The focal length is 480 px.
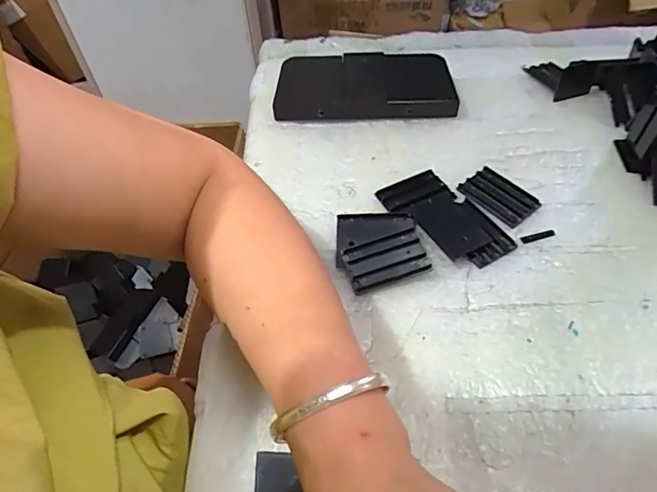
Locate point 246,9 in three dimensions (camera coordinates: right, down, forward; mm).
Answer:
(-227, -651, 1317)

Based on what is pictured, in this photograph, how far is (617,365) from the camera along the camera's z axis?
0.286 metres

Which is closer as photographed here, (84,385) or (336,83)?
(84,385)

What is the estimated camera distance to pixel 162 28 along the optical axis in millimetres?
1463

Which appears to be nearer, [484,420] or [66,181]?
[66,181]

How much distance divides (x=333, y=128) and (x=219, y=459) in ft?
0.970

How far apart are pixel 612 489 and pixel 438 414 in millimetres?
92

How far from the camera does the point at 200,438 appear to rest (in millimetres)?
273

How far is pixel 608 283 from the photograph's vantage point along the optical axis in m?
0.322

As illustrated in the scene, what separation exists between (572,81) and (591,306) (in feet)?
0.796

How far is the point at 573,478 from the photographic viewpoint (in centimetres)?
24.9

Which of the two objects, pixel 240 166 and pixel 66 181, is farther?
pixel 240 166

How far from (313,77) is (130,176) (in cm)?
27.1

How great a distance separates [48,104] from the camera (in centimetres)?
22.5

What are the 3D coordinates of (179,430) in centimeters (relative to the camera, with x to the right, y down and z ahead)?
(-10.8, 13.3, 34.6)

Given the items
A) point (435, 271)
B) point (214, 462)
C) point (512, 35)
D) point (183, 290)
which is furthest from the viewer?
point (183, 290)

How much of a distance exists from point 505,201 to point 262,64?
0.307 metres

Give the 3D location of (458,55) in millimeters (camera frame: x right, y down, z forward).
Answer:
(137, -200, 502)

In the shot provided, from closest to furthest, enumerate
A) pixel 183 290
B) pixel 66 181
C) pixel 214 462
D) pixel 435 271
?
1. pixel 66 181
2. pixel 214 462
3. pixel 435 271
4. pixel 183 290

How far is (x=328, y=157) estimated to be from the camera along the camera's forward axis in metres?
0.417

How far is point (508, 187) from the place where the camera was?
1.234ft

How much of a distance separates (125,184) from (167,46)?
1.419m

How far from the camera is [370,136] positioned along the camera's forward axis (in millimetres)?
433
